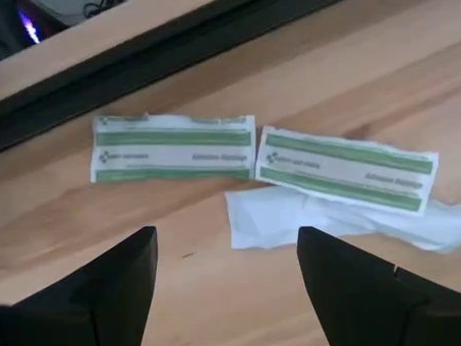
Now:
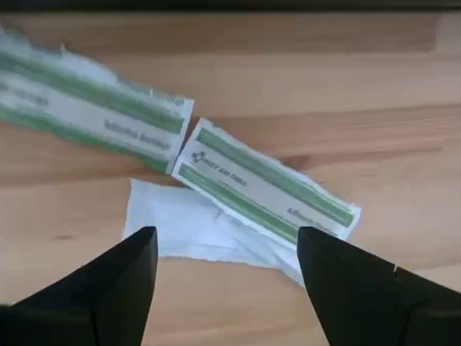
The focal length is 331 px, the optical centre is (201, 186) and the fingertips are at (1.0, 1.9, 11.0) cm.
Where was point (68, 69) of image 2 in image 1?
[154, 127]
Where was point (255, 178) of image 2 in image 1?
[327, 159]
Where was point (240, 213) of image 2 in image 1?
[323, 192]
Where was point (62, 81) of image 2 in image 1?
[153, 137]
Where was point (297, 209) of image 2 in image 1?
[374, 172]
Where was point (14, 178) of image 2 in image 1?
[140, 219]
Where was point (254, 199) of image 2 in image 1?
[331, 176]
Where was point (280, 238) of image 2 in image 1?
[368, 203]
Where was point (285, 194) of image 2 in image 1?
[358, 164]
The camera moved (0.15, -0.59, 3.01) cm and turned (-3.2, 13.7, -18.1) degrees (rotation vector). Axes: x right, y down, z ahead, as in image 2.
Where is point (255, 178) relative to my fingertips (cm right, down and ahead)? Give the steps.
In image 1: (327, 159)
Lens distortion: small
With the camera's turn undone = (327, 159) rotated by (3.2, -13.7, 18.1) degrees = (249, 169)
Parallax in y = 169 - 178 = -9 px, too small to triangulate
Depth: about 14.3 cm
Right of the camera = (x - centre x) * depth / focal length = (255 - 201) * 14.3 / 331 = 2.3 cm
Down from the camera = (y - centre y) * depth / focal length = (178 - 186) * 14.3 / 331 = -0.3 cm
Offset = (right, down, depth) - fingertips = (2.3, -0.3, 14.3) - (1.0, 1.9, 11.0) = (1.3, -2.2, 3.3) cm
Between the fingers? no
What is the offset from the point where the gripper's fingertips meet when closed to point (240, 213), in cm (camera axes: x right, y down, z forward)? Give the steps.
In image 1: (323, 192)
Lens distortion: small
With the camera's turn undone = (323, 192) rotated by (3.2, -13.7, 18.1) degrees = (235, 197)
Parallax in y = 197 - 213 = -16 px
Pixels from centre = 197 - 186 = 11 px
Depth = (focal length * move down - pixels from centre * move ahead) / parallax = (331 * (-0.59) - 11 * 3.01) / (-16) = (-195.29 - 33.11) / (-16) = -228.4 / (-16) = 14.3 cm
Right of the camera = (x - centre x) * depth / focal length = (240 - 201) * 14.3 / 331 = 1.7 cm
Down from the camera = (y - centre y) * depth / focal length = (213 - 186) * 14.3 / 331 = 1.2 cm
Offset = (right, down, depth) - fingertips = (1.7, 1.2, 14.3) - (1.0, 1.9, 11.0) = (0.7, -0.7, 3.3) cm
Between the fingers? no
